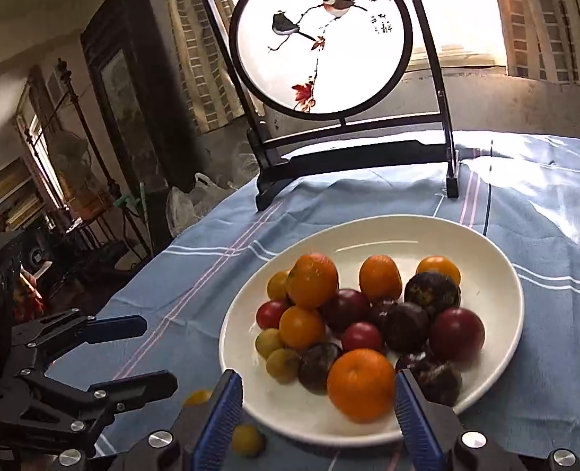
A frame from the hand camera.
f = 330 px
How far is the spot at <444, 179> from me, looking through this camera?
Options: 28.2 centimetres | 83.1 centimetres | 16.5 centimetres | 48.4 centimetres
48.4 centimetres

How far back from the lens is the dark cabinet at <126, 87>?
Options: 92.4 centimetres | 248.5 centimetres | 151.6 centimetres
151.6 centimetres

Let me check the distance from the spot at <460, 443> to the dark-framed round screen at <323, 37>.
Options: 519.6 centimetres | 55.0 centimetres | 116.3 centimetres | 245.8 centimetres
55.0 centimetres

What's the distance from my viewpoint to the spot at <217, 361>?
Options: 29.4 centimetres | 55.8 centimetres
29.4 centimetres

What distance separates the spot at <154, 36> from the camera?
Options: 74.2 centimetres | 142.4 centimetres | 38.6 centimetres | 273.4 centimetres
142.4 centimetres

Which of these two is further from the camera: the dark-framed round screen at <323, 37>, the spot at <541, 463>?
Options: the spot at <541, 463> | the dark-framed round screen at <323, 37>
the dark-framed round screen at <323, 37>

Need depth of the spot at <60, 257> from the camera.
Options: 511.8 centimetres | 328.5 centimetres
328.5 centimetres

